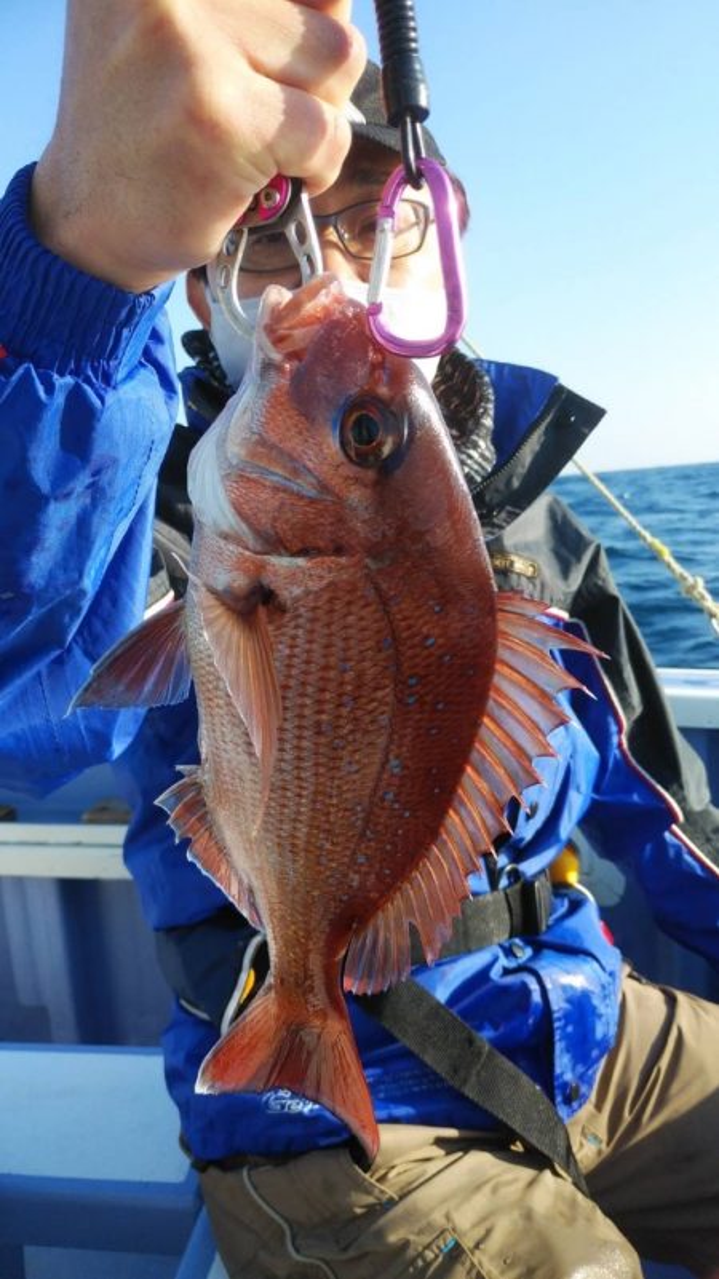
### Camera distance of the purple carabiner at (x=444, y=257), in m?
about 0.431 m

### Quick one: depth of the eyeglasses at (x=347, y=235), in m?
about 0.767 m

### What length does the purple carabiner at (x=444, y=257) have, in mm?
about 66 mm

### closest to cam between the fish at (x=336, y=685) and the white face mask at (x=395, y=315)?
the fish

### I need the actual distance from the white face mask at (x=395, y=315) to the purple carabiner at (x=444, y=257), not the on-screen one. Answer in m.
about 0.275 m

